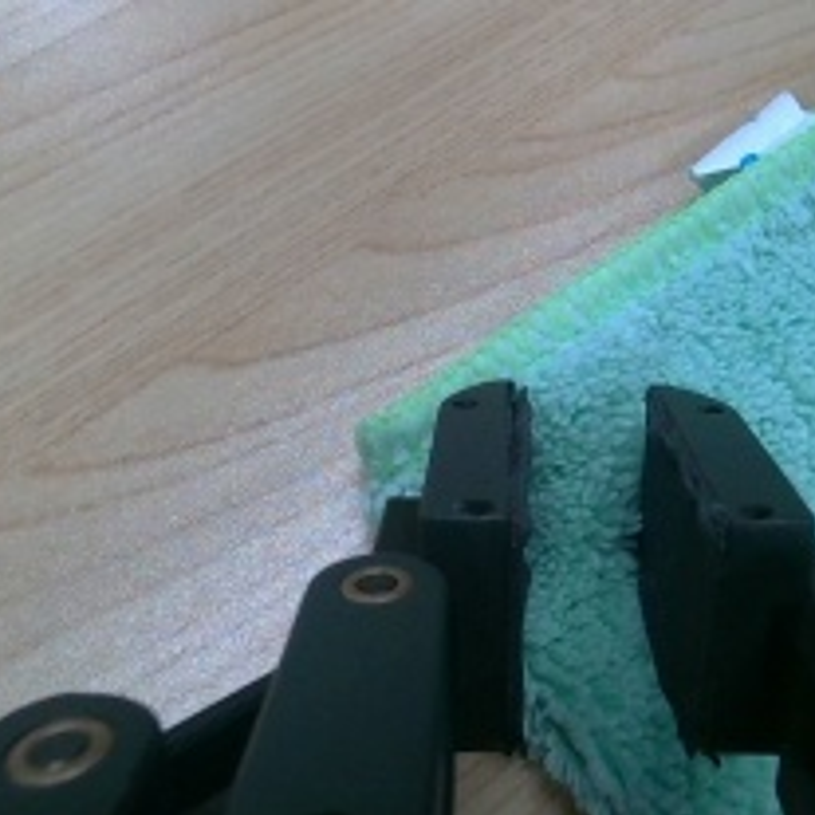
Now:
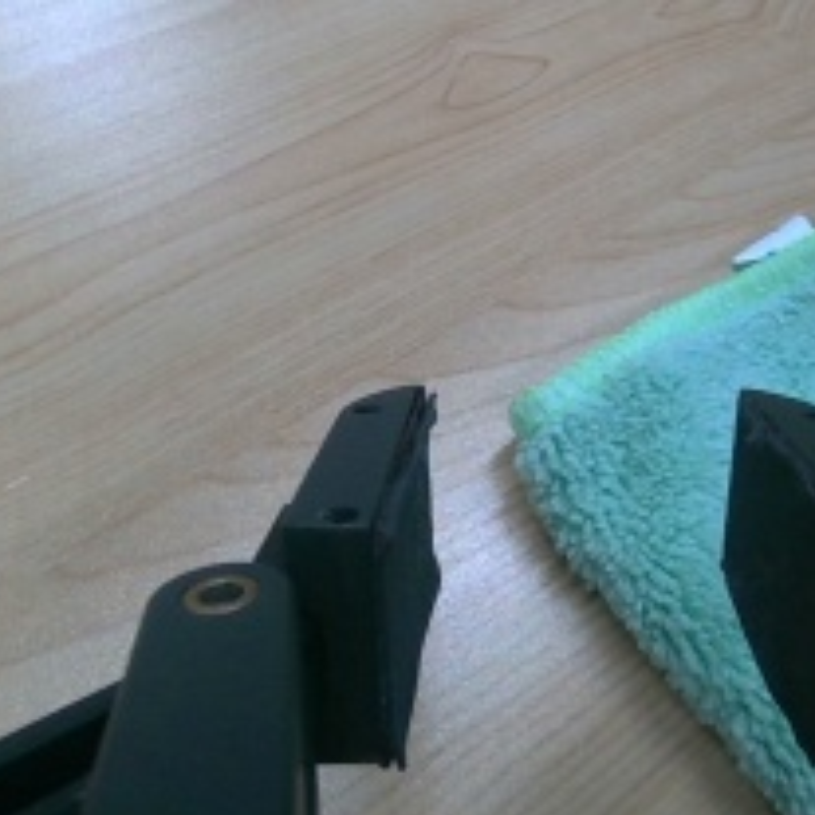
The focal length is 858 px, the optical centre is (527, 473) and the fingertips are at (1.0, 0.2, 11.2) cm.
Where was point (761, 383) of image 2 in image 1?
[708, 364]
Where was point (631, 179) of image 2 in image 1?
[551, 54]
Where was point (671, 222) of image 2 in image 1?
[605, 113]
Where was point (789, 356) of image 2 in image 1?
[759, 314]
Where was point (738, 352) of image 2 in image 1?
[680, 326]
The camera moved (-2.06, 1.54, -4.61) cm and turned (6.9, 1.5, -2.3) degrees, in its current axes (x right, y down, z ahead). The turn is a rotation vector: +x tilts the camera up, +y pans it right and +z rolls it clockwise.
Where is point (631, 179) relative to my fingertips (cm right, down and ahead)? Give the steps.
Same point in image 1: (551, 54)
Lens distortion: small
Corrected for the turn = (551, 54) rotated by (-6.9, -1.5, 2.3) degrees = (542, 176)
Parallax in x = 542 - 631 = -89 px
Pixels from centre = 542 - 527 = 15 px
Depth = (focal length * move right - pixels from centre * move ahead) / parallax = (858 * (-2.06) - 15 * (-4.61)) / (-89) = (-1767.48 - (-69.15)) / (-89) = -1698.33 / (-89) = 19.1 cm
Right of the camera = (x - centre x) * depth / focal length = (631 - 527) * 19.1 / 858 = 2.3 cm
Down from the camera = (y - centre y) * depth / focal length = (179 - 473) * 19.1 / 858 = -6.5 cm
From the fingertips = (right, down, depth) - fingertips = (2.3, -6.5, 19.1) - (1.0, 0.2, 11.2) = (1.3, -6.7, 7.9) cm
Between the fingers? no
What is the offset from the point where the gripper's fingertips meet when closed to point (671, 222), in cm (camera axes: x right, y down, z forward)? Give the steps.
Same point in image 1: (605, 113)
Lens distortion: small
Corrected for the turn = (605, 113) rotated by (-6.9, -1.5, 2.3) degrees = (591, 233)
Parallax in x = 591 - 671 = -80 px
Pixels from centre = 591 - 527 = 64 px
Depth = (focal length * move right - pixels from centre * move ahead) / parallax = (858 * (-2.06) - 64 * (-4.61)) / (-80) = (-1767.48 - (-295.04)) / (-80) = -1472.44 / (-80) = 18.4 cm
Right of the camera = (x - centre x) * depth / focal length = (671 - 527) * 18.4 / 858 = 3.1 cm
Down from the camera = (y - centre y) * depth / focal length = (222 - 473) * 18.4 / 858 = -5.4 cm
From the fingertips = (right, down, depth) - fingertips = (3.1, -5.4, 18.4) - (1.0, 0.2, 11.2) = (2.1, -5.6, 7.2) cm
Between the fingers? no
